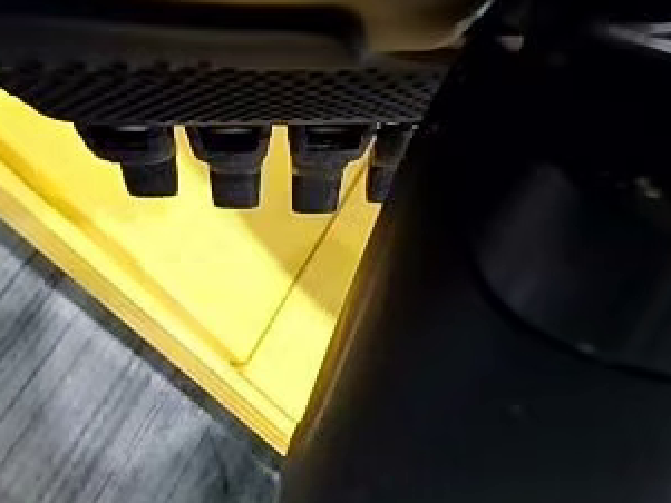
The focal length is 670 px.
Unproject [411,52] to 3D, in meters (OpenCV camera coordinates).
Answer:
(0.007, -0.019, 0.067)

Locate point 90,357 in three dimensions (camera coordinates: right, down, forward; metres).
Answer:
(-0.220, 0.096, 0.590)

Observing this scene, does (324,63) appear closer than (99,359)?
Yes

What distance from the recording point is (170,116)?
0.288ft

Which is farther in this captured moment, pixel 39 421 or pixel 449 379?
pixel 39 421

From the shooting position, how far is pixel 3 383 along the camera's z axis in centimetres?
54.0

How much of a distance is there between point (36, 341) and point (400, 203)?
1.862 feet

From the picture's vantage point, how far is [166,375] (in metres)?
0.640

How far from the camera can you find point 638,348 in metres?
0.055

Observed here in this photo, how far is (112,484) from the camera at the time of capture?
23.62 inches

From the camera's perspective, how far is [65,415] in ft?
1.880

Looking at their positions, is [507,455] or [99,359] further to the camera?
[99,359]

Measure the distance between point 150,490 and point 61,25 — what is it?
63.5 centimetres

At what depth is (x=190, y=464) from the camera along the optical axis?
2.154ft

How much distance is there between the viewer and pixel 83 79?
0.249 ft

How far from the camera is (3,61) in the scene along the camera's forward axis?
0.069 m

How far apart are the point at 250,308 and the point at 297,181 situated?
1.018 ft

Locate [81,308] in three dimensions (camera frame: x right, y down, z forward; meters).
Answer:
(-0.227, 0.051, 0.587)

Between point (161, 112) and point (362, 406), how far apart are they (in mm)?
48

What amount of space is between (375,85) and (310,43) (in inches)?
0.65

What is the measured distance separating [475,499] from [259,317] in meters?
0.414
